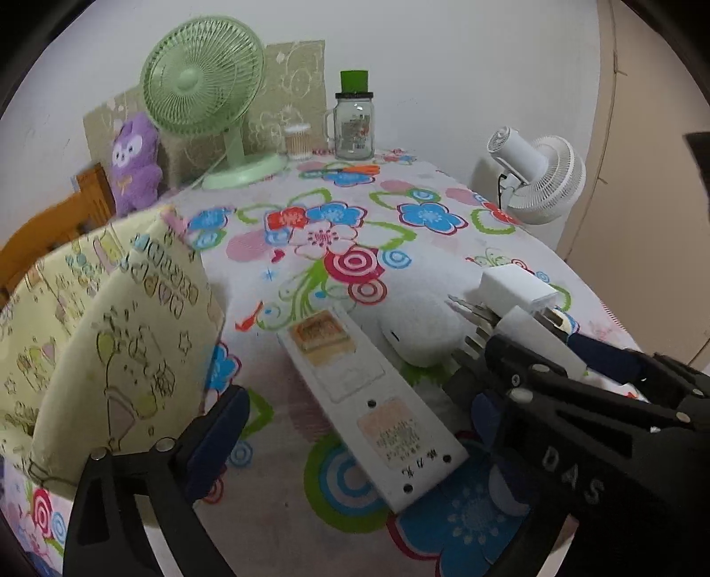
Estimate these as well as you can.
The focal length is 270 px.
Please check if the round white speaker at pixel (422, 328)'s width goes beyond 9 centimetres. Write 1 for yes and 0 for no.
0
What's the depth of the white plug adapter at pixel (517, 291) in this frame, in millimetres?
149 millimetres.
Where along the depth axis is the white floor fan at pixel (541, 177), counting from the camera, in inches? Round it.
21 inches.
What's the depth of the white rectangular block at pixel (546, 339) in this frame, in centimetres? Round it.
11 centimetres.
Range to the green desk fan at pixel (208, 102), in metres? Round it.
0.26 metres.
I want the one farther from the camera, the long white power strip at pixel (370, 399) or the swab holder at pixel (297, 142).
The swab holder.
